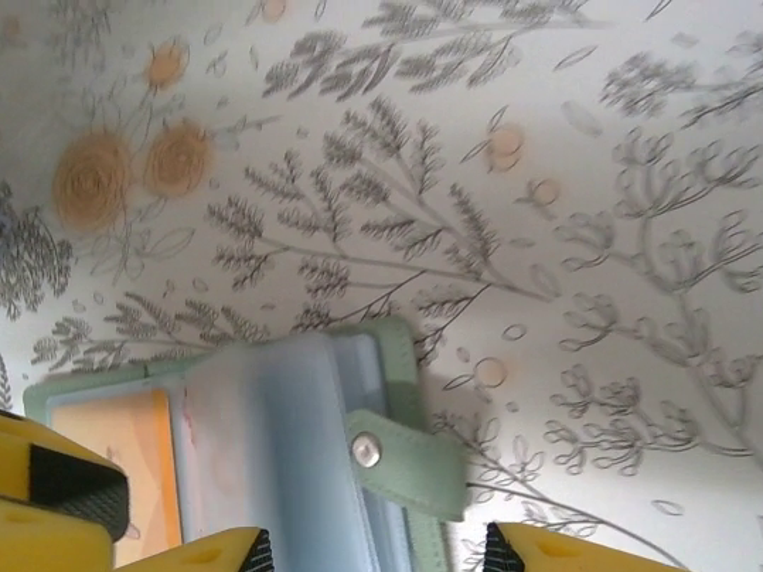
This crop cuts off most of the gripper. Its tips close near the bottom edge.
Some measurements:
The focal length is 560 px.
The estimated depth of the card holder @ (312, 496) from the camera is 17.0 centimetres.
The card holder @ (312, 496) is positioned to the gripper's left.
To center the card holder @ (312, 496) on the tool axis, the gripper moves 1.9 centimetres left and 4.4 centimetres down.
